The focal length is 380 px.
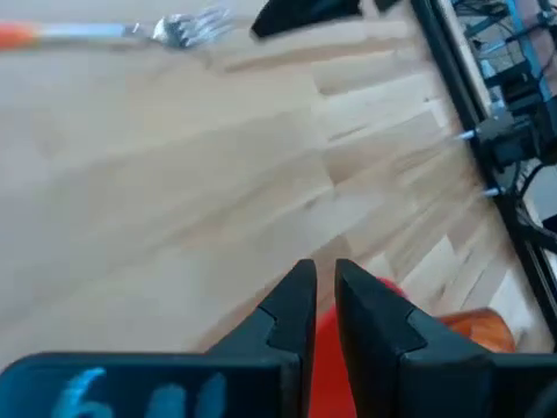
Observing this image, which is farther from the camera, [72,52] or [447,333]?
[72,52]

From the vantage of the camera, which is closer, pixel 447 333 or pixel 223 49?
pixel 447 333

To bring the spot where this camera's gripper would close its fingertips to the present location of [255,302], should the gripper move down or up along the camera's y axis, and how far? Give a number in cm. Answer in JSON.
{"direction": "down", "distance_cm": 5.4}

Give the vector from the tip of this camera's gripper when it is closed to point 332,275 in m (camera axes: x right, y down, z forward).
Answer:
(0.037, 0.044, 0.250)

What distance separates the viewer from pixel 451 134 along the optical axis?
601mm

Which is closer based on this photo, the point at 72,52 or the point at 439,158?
the point at 72,52

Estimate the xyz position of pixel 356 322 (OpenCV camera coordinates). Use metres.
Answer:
(0.017, 0.025, 0.081)

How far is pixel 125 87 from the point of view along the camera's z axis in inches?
10.92

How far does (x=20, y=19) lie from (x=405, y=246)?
1.342 feet

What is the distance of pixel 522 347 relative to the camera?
0.576m

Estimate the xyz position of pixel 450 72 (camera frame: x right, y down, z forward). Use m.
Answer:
(0.296, -0.234, 0.631)

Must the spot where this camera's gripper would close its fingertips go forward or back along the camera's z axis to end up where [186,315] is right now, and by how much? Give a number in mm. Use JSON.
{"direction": "forward", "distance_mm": 154}

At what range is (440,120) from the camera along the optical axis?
0.589 metres

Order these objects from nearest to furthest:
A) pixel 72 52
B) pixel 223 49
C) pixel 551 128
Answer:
pixel 72 52 → pixel 223 49 → pixel 551 128

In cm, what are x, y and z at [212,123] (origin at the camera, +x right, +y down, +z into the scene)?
(-5.4, -7.1, 31.8)

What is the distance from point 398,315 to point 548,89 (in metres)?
1.695

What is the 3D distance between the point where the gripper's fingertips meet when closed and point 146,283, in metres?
0.178

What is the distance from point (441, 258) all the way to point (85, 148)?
1.411 ft

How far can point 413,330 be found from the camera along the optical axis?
0.064 meters

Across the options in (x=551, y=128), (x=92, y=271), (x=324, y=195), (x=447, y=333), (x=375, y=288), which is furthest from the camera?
(x=551, y=128)

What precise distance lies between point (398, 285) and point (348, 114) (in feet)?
0.672

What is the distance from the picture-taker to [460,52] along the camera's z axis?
672 millimetres

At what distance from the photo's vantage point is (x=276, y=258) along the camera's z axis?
32.4 cm

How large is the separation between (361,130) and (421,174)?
0.126 metres

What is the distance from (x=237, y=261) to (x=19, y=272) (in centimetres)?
14.1

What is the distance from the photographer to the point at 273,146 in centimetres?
35.2

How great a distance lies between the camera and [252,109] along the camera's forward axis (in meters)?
0.349
